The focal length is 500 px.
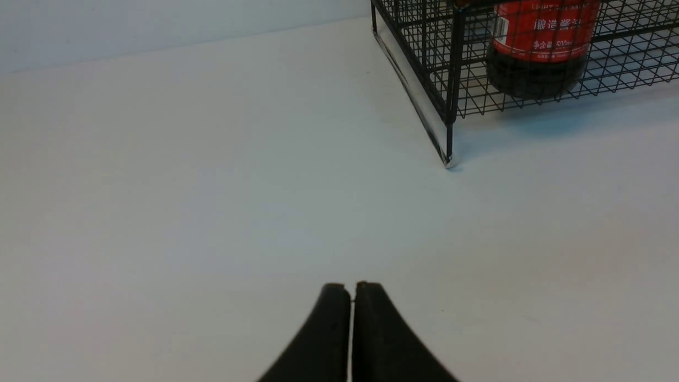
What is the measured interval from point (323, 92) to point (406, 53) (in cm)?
8.5

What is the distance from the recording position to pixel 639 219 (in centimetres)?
31.3

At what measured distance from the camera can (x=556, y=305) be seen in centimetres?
27.1

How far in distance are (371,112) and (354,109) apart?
0.01m

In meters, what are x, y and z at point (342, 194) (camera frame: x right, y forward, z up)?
(0.002, 0.352, -0.003)

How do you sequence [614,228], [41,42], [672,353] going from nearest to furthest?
[672,353]
[614,228]
[41,42]

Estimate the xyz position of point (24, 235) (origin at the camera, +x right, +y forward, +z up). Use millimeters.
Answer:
(-219, 348, -31)

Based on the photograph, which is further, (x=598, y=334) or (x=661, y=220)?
(x=661, y=220)

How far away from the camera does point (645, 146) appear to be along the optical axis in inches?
14.34

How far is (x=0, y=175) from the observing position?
40.4 cm

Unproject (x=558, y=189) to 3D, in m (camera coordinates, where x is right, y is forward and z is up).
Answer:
(0.148, 0.338, 0.001)

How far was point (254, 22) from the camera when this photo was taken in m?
0.56

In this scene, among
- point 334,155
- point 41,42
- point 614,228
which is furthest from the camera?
point 41,42

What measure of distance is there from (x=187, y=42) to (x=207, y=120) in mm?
169

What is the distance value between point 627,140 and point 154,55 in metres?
0.47

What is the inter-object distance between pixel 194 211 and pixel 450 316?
0.19 meters

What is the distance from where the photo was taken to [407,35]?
44.3cm

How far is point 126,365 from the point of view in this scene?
26.6 centimetres

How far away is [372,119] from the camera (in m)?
0.42

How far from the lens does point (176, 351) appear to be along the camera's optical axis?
0.883 ft

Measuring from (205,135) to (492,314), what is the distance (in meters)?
0.27

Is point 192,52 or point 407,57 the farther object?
point 192,52

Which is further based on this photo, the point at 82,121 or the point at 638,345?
the point at 82,121
